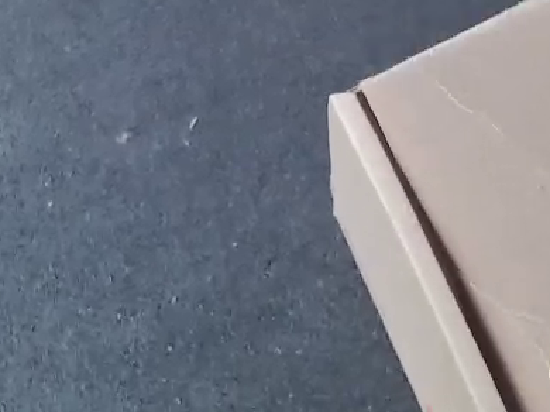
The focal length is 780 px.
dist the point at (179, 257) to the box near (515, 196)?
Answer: 0.137 m
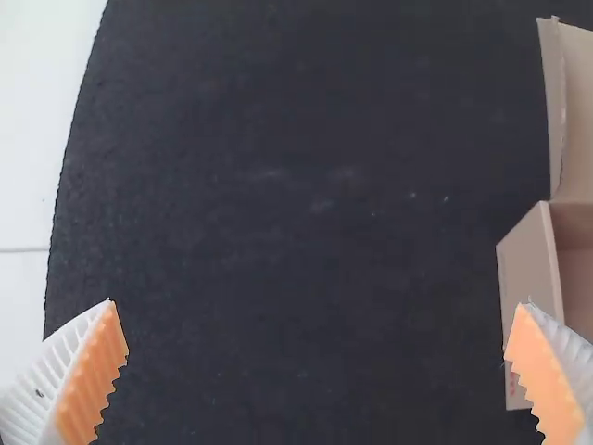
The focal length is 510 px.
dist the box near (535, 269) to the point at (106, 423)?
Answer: 0.312 m
